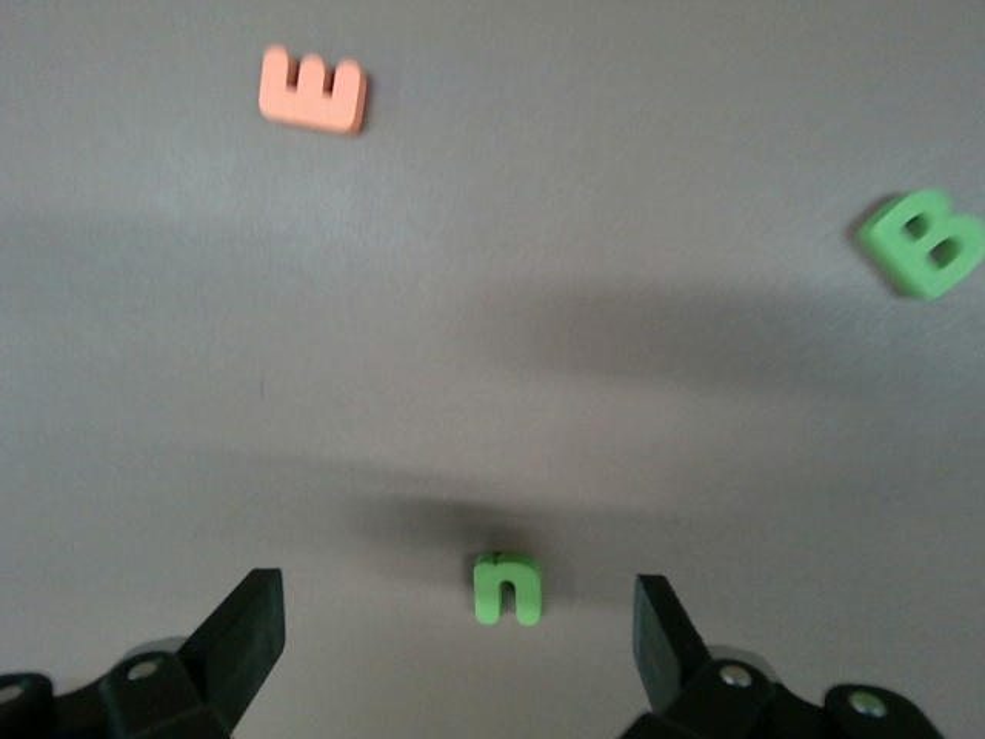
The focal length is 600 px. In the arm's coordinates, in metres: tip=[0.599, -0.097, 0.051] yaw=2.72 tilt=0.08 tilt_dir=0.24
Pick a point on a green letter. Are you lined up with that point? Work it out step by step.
Green letter: at (494, 570)
Where the gripper would land: (479, 524)
Offset right in the picture ≈ 0.005 m
Offset up in the picture ≈ -0.014 m
Picture right, in the arm's axes = (cos(yaw), sin(yaw)) = (cos(2.72), sin(2.72)) = (-0.912, 0.409)
Picture up, in the arm's axes = (-sin(yaw), cos(yaw)) = (-0.409, -0.912)
Move = offset right × picture right + offset up × picture up = 0.005 × (-0.912, 0.409) + (-0.014) × (-0.409, -0.912) = (0.001, 0.015) m
Target = tip + move = (0.599, -0.097) + (0.001, 0.015) = (0.600, -0.082) m
Distance to move = √(0.001² + 0.015²) = 0.015 m
Lined up (within 0.02 m)? 0.015 < 0.02, so yes
